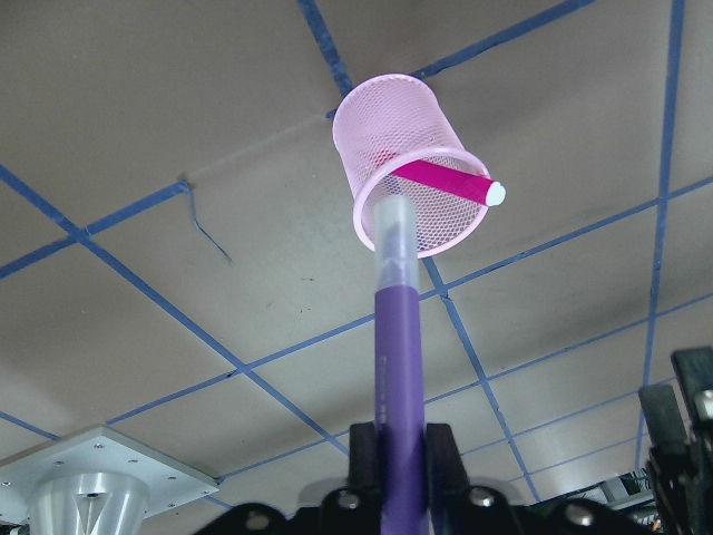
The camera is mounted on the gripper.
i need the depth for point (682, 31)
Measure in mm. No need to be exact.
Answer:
It's roughly 359 millimeters from the lens.
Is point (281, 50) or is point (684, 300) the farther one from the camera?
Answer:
It would be point (684, 300).
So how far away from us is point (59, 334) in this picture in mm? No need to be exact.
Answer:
Around 477 millimeters.
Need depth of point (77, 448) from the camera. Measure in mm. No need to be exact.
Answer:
About 610 millimeters from the camera.
